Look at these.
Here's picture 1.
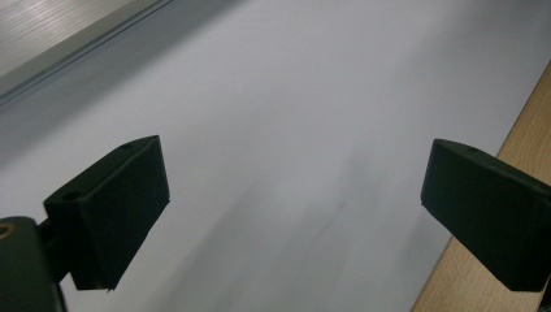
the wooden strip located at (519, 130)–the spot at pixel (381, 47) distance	9.6 centimeters
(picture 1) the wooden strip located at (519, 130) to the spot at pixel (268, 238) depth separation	4.2 centimeters
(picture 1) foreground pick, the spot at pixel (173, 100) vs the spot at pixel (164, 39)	The spot at pixel (173, 100)
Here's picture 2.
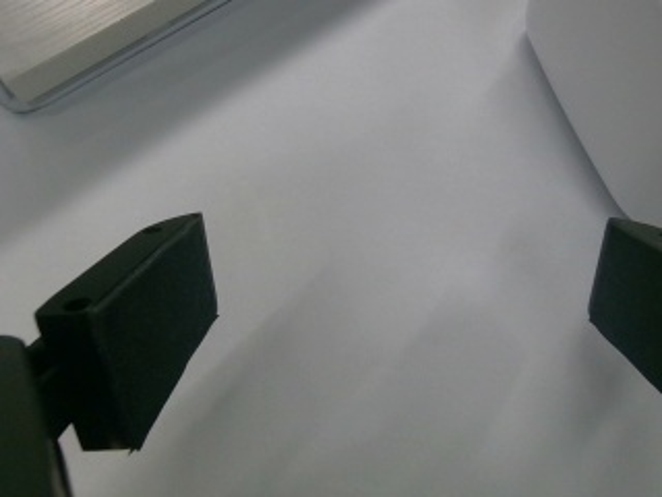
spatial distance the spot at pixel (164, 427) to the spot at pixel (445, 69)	14.5 centimeters
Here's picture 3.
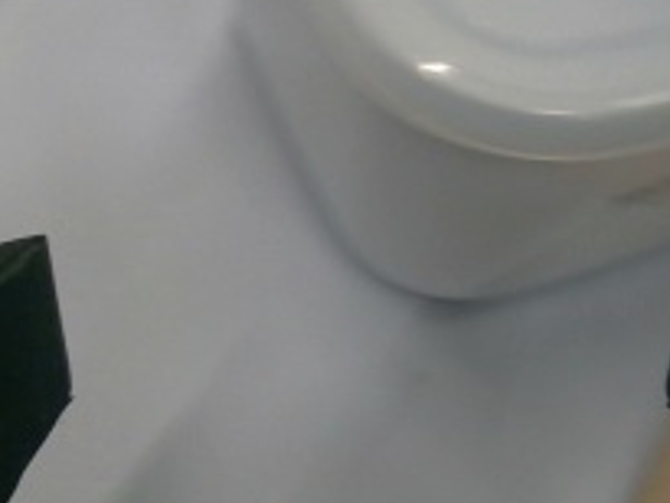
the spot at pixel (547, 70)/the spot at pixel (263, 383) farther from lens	The spot at pixel (263, 383)
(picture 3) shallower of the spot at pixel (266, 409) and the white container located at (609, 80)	The white container located at (609, 80)
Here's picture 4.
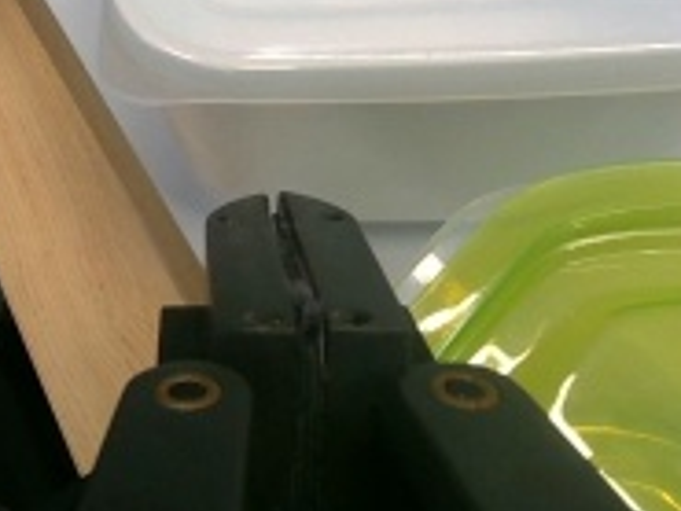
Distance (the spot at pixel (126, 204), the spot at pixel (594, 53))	13.1 centimeters
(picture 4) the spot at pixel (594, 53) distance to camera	12.8 centimeters
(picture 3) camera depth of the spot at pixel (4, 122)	16.5 centimeters
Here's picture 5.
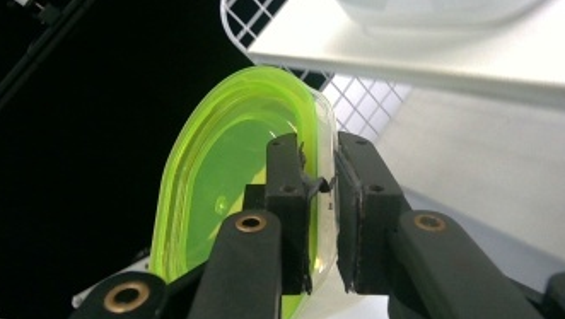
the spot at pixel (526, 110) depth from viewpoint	32.2 centimeters
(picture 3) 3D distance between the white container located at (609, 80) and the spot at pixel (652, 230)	7.5 centimeters
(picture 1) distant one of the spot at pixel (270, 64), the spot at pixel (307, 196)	The spot at pixel (270, 64)
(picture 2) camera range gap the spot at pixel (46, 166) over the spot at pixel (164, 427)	4.4 centimeters
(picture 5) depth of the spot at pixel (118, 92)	106.2 centimeters
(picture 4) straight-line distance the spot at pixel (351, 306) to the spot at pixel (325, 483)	1.8 centimeters
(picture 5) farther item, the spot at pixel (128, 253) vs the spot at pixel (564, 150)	The spot at pixel (128, 253)
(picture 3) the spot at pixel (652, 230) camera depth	15.8 centimeters
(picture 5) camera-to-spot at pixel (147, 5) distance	102.2 centimeters
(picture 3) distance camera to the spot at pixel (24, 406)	8.5 centimeters
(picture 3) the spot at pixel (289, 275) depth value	15.0 centimeters
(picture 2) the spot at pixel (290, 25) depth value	18.0 centimeters
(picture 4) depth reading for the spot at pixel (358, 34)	13.0 centimeters
